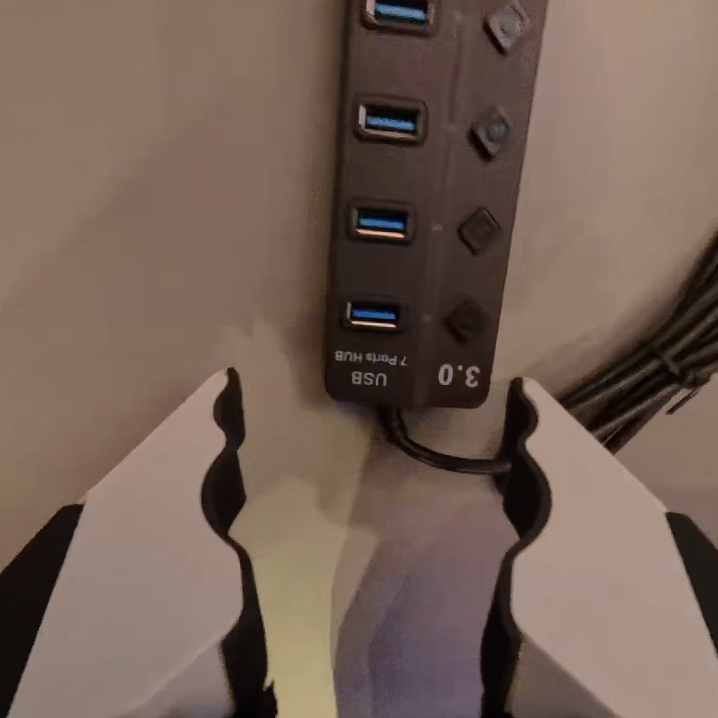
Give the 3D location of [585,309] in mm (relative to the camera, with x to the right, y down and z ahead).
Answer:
(69, -12, 174)

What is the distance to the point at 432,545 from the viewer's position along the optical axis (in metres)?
0.185

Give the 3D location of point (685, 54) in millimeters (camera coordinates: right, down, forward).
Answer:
(88, -79, 163)

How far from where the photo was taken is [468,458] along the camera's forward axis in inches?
6.50

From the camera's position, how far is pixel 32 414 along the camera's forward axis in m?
0.170

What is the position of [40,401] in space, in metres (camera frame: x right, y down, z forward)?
(-0.093, 0.015, 0.170)

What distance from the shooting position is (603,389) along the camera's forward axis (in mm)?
167

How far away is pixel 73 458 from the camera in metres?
0.173

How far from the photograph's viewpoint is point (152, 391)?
0.561 feet

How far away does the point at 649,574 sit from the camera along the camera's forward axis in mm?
75

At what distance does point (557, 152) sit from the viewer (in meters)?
0.166

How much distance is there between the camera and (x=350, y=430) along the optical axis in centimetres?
17.7
